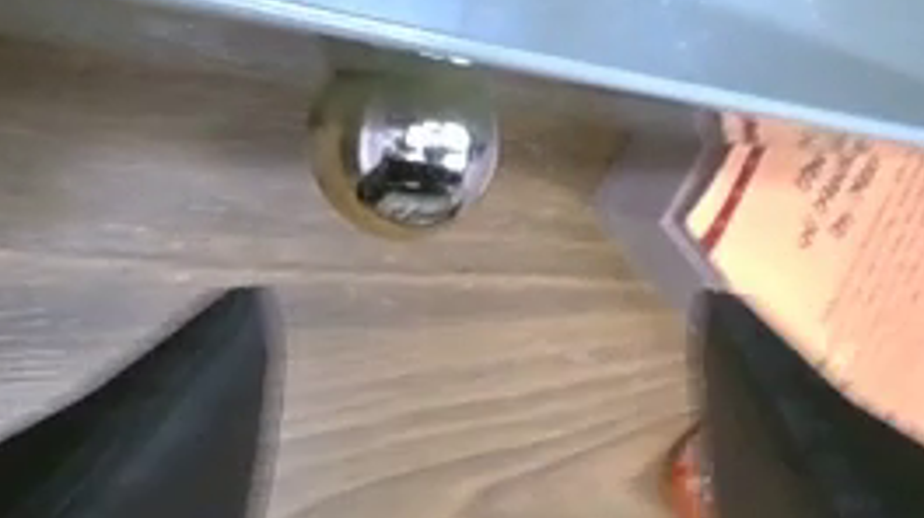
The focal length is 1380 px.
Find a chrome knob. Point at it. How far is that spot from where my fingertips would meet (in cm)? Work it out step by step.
Where the fingertips would meet: pixel (482, 330), depth ≈ 14.9 cm
Chrome knob: pixel (404, 138), depth ≈ 14.9 cm
Ahead = object depth - fingertip depth = 14.9 - 14.9 = 0.0 cm
Right of the fingertips ≈ -0.9 cm
Down from the fingertips ≈ -2.1 cm
Total distance = √(ahead² + right² + down²) = √(0.0² + (-0.9)² + (-2.1)²) = 2.3 cm
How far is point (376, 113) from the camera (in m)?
0.149
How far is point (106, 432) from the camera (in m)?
0.103
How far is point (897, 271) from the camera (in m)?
0.302
